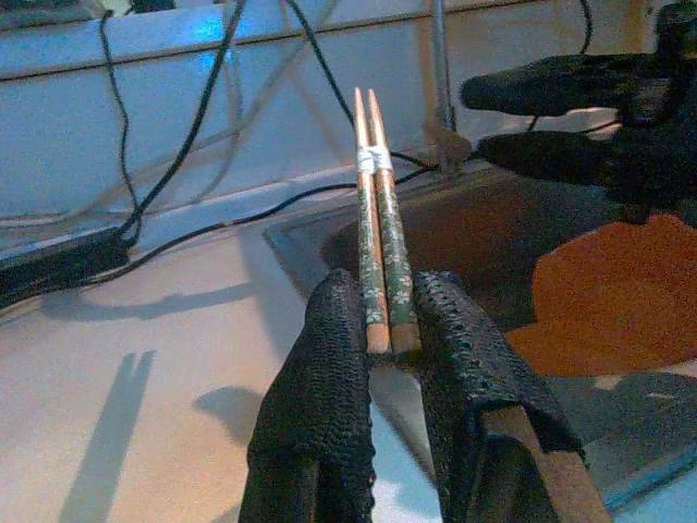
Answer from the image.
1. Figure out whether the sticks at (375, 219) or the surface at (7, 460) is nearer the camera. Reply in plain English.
In this photo, of the surface at (7, 460) and the sticks at (375, 219), the one closer to the camera is the sticks at (375, 219).
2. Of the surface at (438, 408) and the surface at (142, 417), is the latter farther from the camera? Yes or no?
yes
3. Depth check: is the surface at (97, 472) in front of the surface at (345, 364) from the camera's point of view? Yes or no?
no
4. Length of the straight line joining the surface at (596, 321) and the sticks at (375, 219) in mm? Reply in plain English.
The straight-line distance between the surface at (596, 321) and the sticks at (375, 219) is 460 millimetres.
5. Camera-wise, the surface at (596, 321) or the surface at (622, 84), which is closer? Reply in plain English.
When the surface at (596, 321) and the surface at (622, 84) are compared by distance to the camera, the closer is the surface at (622, 84).
